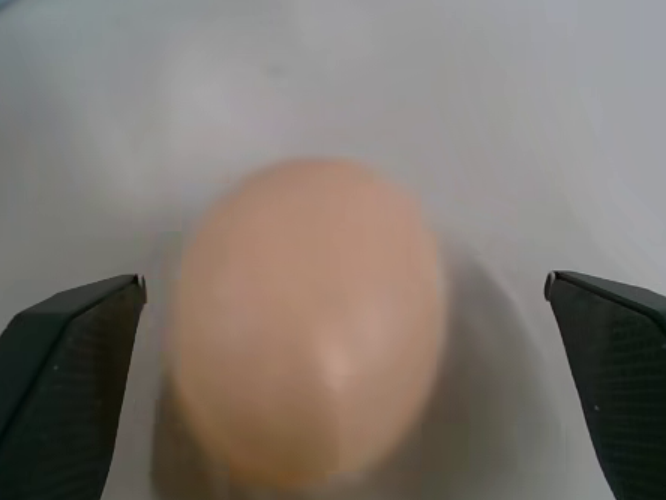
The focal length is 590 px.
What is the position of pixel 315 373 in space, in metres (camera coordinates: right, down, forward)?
(-0.002, 0.016, 0.075)

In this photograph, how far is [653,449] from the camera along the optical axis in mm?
73

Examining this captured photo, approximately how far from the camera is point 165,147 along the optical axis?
12.9cm

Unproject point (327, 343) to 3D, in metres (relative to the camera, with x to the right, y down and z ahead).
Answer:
(-0.001, 0.012, 0.076)

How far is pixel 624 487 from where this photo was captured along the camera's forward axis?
0.08 meters

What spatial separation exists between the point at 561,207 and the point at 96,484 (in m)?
0.09

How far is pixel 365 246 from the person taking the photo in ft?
0.28

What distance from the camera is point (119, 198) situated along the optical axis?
0.405 feet

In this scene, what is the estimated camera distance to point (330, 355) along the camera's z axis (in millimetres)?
76

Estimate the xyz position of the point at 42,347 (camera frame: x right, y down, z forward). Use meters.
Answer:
(-0.034, 0.011, 0.067)

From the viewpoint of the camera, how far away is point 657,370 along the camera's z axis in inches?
2.84

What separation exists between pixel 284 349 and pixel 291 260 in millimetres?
12

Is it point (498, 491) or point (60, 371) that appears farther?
point (498, 491)

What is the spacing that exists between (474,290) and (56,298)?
2.74 inches

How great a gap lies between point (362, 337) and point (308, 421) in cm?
1.3

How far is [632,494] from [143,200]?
0.10 metres

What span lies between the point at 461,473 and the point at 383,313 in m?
0.03

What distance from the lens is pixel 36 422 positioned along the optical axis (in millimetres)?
63

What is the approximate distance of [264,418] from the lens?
8.0cm
